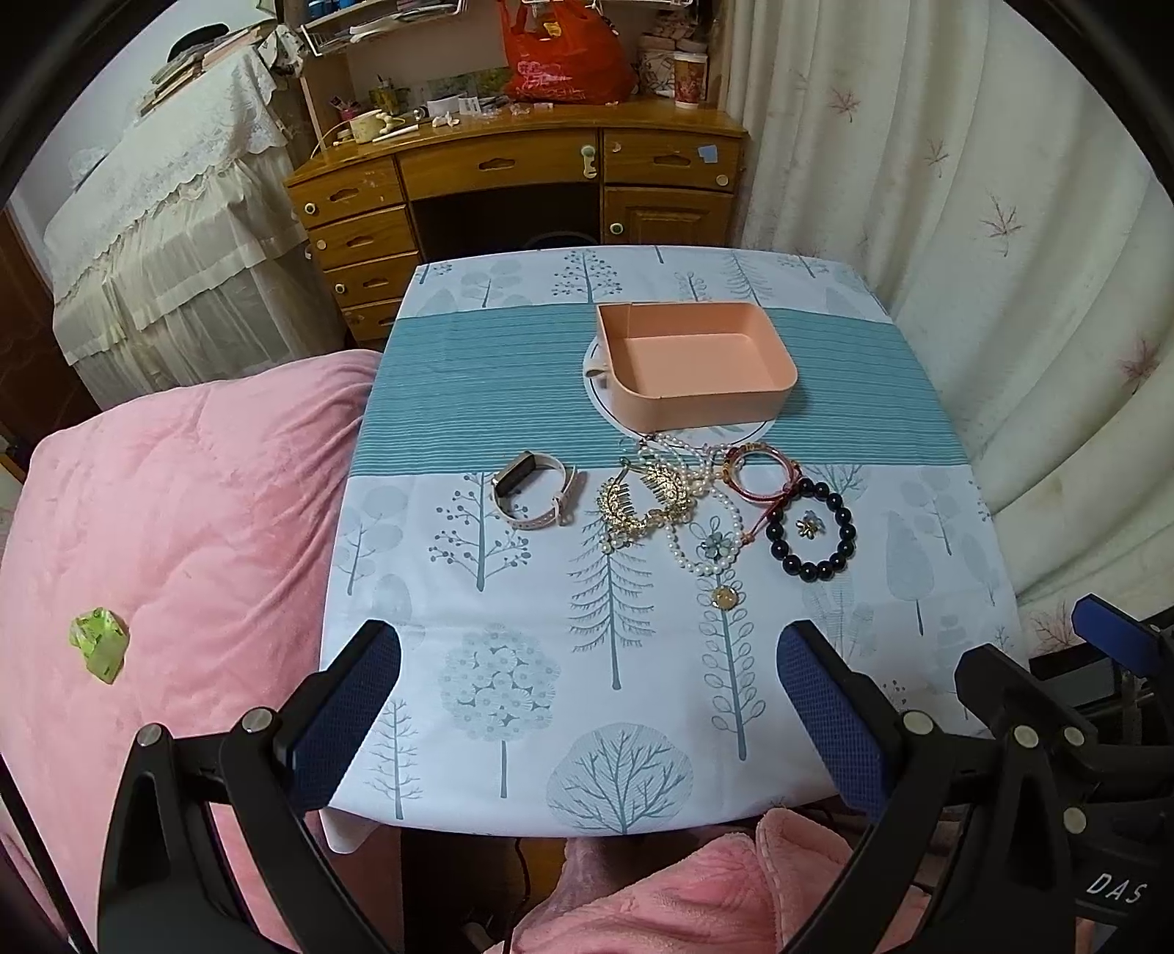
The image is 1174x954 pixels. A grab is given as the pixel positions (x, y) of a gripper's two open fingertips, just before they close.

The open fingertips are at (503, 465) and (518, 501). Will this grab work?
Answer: Yes

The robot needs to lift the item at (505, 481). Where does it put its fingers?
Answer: [[511, 452], [528, 497]]

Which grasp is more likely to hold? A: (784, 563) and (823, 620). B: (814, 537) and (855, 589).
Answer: B

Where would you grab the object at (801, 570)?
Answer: [[775, 478], [800, 508]]

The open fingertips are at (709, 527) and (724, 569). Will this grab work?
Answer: Yes

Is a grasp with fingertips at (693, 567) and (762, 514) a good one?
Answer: No

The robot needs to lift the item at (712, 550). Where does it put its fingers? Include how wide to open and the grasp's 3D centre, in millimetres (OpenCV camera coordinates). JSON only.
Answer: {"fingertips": [[717, 516], [725, 581]], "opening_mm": 56, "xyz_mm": [108, 40, 342]}

